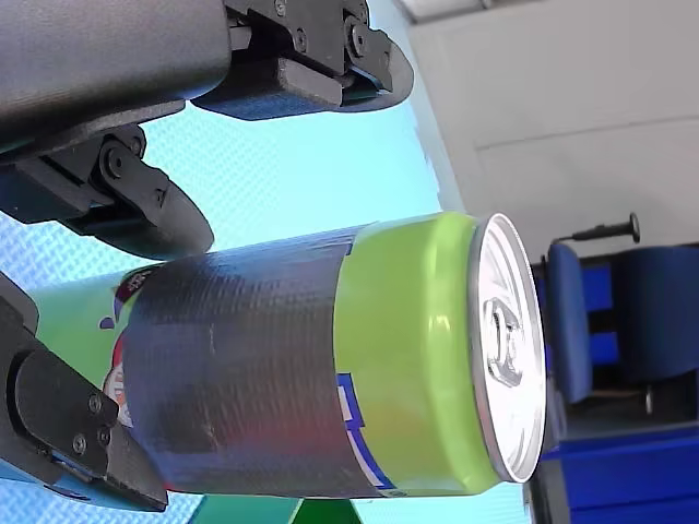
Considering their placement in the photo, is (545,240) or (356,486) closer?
(356,486)

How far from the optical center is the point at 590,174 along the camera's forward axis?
91.73 inches

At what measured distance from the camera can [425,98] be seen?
2.429m

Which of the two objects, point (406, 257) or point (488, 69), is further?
point (488, 69)

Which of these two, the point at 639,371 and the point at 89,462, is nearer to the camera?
the point at 89,462

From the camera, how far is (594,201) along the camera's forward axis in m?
2.374

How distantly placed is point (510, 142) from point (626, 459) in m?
1.461

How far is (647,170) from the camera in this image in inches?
87.89

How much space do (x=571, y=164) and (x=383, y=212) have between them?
2113mm

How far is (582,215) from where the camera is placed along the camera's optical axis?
2.422 metres

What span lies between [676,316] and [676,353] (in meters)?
0.119

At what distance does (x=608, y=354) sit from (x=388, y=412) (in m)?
2.967

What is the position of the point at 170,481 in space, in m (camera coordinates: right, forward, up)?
(-0.027, 0.155, -0.039)

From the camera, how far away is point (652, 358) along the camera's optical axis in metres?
2.117

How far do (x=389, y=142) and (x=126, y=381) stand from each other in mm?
395

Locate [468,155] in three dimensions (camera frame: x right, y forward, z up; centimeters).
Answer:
(60.5, 250.0, 50.2)

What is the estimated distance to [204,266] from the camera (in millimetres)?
155

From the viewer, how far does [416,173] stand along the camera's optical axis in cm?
55.1

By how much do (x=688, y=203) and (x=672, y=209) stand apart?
2.79 inches

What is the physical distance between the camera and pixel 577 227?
2.454m

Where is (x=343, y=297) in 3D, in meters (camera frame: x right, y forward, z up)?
(0.008, 0.129, 0.000)
